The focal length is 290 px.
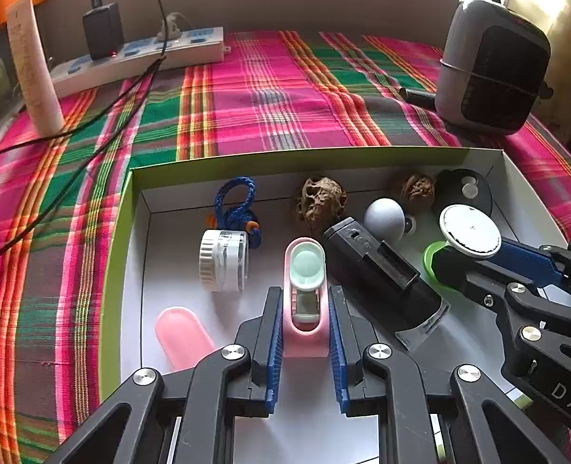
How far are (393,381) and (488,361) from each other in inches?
3.71

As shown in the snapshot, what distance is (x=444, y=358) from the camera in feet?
0.379

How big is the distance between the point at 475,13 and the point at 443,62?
60 mm

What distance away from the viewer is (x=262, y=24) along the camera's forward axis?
15.94 inches

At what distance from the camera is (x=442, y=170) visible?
0.549 feet

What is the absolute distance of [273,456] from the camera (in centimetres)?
9.2

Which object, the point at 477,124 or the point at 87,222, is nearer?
the point at 87,222

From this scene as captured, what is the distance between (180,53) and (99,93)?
103 millimetres

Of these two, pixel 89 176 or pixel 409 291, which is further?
pixel 89 176

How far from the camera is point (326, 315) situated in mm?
104

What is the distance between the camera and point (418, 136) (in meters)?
0.220

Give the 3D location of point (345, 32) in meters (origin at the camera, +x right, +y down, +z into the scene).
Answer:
(0.104, -0.363, 0.433)

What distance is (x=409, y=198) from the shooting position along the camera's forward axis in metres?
0.148

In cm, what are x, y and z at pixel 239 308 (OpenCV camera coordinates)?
(-2.1, 3.5, 12.9)

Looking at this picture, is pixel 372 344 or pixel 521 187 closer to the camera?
pixel 372 344

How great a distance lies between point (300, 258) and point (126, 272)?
77 millimetres

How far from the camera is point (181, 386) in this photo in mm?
70

